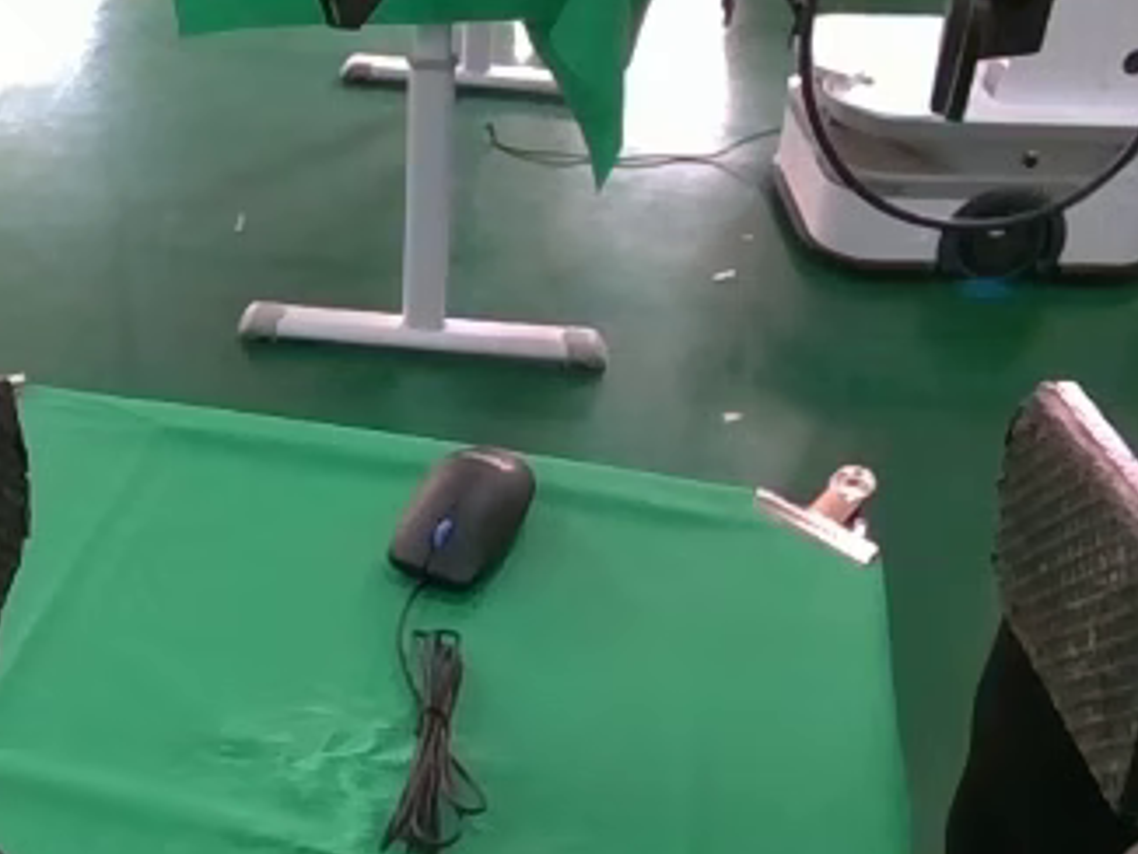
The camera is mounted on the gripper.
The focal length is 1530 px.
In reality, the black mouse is 6.1 cm wide.
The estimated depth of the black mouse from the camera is 81.7 cm.
